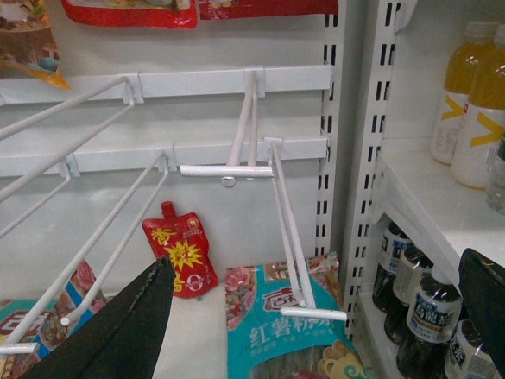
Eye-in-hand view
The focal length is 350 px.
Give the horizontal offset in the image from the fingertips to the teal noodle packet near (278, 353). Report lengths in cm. 1.6 to the left
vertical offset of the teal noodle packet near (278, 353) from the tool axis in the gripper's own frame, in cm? 34.3 down
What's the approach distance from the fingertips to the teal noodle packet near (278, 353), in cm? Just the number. 21.4
